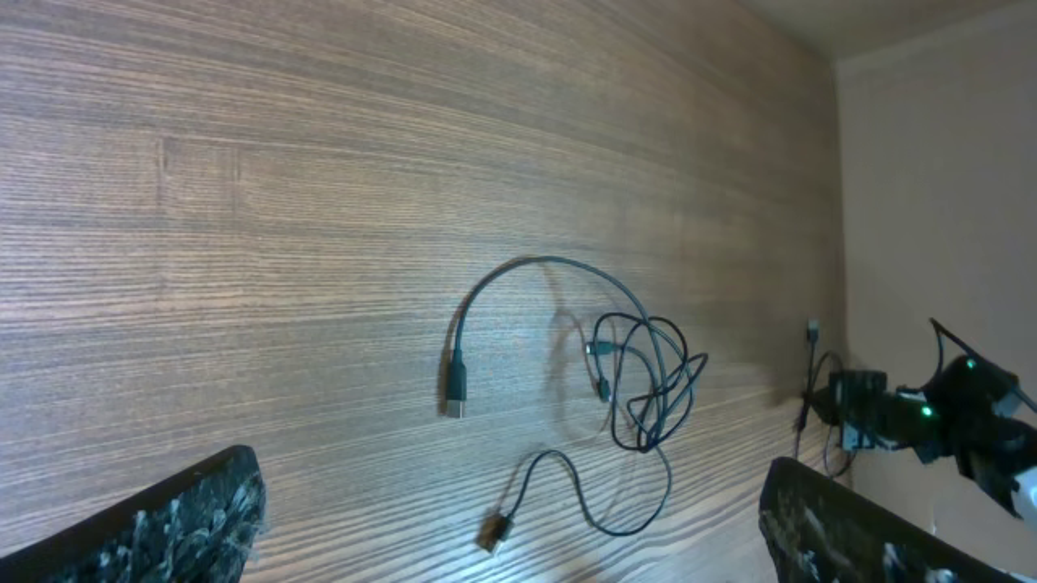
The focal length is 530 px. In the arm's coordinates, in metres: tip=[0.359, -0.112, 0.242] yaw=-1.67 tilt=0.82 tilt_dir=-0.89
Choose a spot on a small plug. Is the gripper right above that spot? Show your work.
Small plug: pixel (456, 371)
Spot straight below the gripper: (240, 379)
Offset right in the image: about 0.141 m
Offset up in the image: about 0.001 m
Image right, in the arm's axes = (cos(yaw), sin(yaw)) = (cos(-1.67), sin(-1.67)) = (-0.099, -0.995)
Image up, in the arm's axes = (-sin(yaw), cos(yaw)) = (0.995, -0.099)
Move = offset right * image right + offset up * image up = 0.141 * (-0.099, -0.995) + 0.001 * (0.995, -0.099) = (-0.013, -0.140) m
New position = tip + move = (0.359, -0.112) + (-0.013, -0.140) = (0.346, -0.252) m
Distance to move = sqrt((-0.013)^2 + (-0.140)^2) = 0.141 m
Lined up (within 0.02 m)? 0.141 >= 0.02, so no
